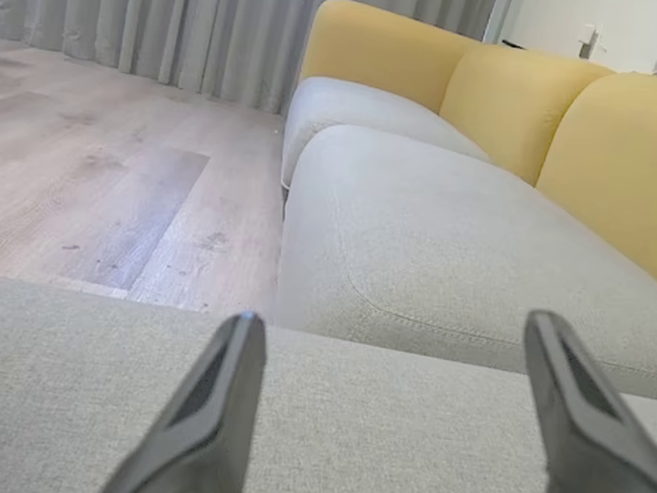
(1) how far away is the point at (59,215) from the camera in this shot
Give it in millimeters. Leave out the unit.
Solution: 1519
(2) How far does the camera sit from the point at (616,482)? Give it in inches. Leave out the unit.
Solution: 2.8
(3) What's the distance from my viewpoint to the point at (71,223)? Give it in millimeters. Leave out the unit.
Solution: 1495
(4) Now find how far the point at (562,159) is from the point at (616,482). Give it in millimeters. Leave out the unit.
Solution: 1622
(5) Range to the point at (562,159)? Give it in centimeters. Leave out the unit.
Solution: 158.4
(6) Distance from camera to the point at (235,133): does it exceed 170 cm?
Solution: yes
